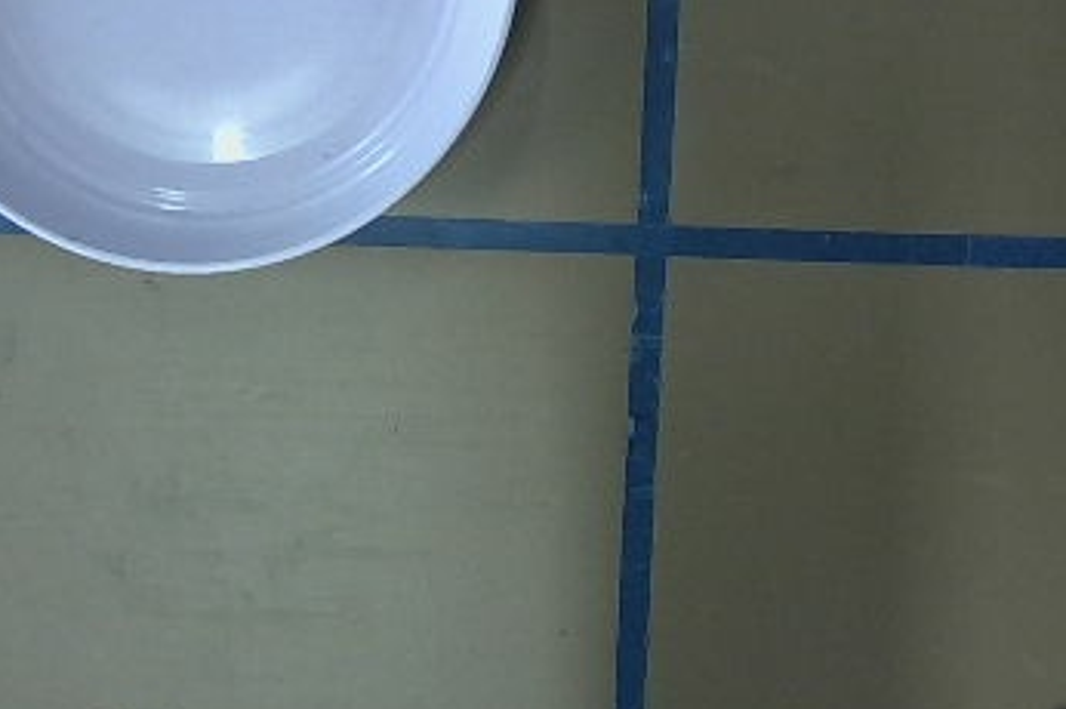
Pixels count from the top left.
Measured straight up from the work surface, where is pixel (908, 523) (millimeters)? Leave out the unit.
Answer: 0
